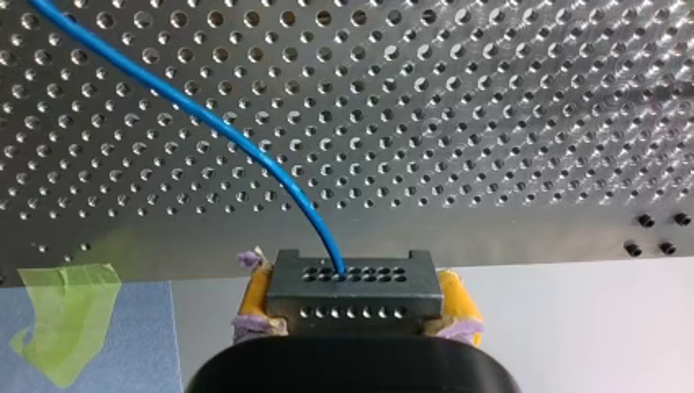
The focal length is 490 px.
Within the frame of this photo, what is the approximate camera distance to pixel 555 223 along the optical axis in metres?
0.384

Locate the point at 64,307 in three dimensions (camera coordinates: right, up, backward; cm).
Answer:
(-22.6, -7.7, -39.3)

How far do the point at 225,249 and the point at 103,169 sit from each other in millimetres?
101

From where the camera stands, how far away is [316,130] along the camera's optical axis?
32.2cm

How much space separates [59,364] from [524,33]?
1.253ft

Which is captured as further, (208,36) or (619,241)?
(619,241)

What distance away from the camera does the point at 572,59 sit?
0.306 metres

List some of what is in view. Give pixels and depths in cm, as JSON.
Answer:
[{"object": "connector", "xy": [351, 284], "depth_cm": 12.6}]

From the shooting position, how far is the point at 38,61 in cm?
28.4

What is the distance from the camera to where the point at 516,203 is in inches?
14.54

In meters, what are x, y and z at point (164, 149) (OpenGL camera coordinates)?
(-0.120, 0.040, -0.323)

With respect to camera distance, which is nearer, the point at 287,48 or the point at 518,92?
the point at 287,48

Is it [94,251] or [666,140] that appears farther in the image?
[94,251]

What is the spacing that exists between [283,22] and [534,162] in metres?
0.195

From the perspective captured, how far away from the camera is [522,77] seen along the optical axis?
1.018 ft

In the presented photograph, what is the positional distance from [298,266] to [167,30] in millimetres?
206

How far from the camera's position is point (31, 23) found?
0.272 m

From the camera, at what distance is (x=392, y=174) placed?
1.134 ft
